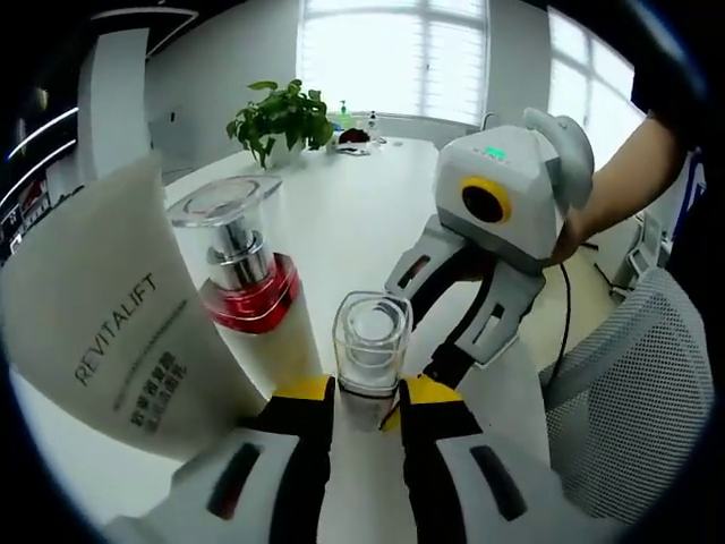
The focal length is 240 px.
**Based on this photo, what's the distance between pixel <517, 228> and pixel <178, 153>? In cm, please.**
Approximately 353.8 cm

**Based on this photo, what's the distance between pixel <407, 231> and pixel <409, 145>? In cm, please.**
Approximately 108.3 cm

**Based on this photo, what's the distance between pixel <450, 290> and pixel <529, 166>? In cm, please.**
Approximately 22.1 cm

**Estimate depth: pixel <295, 354>. In cm, please.**
Approximately 10.4 cm

**Say how much deeper pixel <407, 231> sits than pixel <450, 290>. In cm, please.**
Approximately 11.3 cm

